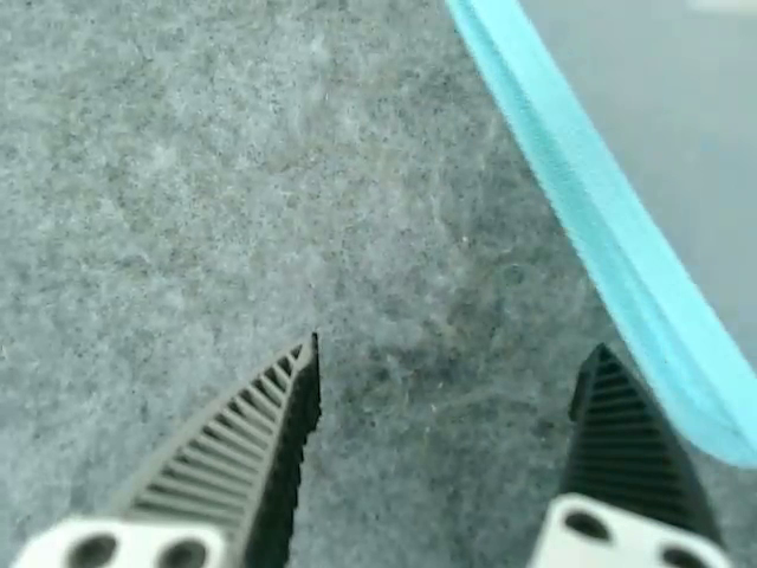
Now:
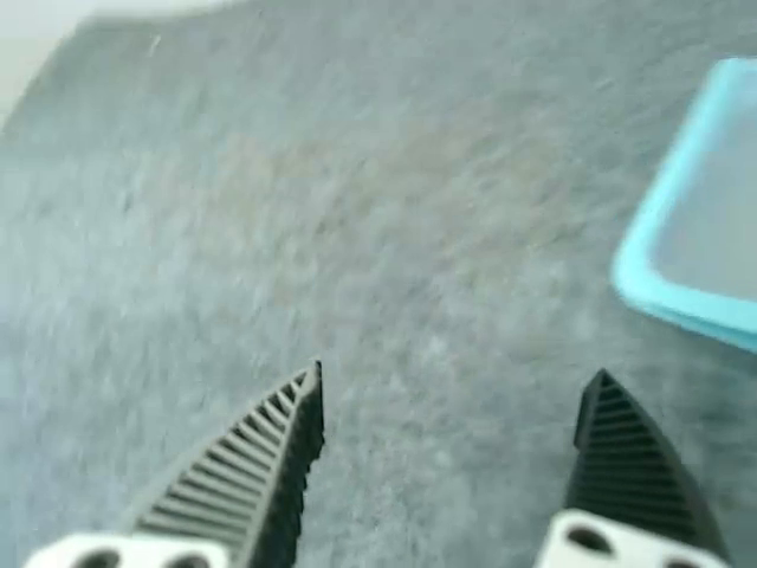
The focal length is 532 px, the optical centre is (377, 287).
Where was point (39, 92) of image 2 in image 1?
out of view
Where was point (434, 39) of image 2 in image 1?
out of view
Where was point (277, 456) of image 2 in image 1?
on the gripper
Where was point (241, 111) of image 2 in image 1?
out of view
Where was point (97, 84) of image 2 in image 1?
out of view
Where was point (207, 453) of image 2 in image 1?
on the gripper
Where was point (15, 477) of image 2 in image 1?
out of view
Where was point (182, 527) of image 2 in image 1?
on the gripper
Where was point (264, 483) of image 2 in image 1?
on the gripper
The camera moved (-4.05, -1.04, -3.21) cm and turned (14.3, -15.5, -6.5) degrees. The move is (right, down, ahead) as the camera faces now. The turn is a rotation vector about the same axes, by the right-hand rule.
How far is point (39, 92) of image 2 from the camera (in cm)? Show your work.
Same point in image 1: out of view, so can't triangulate
Estimated depth ≈ 37.1 cm
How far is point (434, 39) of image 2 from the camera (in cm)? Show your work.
Same point in image 1: out of view, so can't triangulate
Estimated depth ≈ 27.7 cm
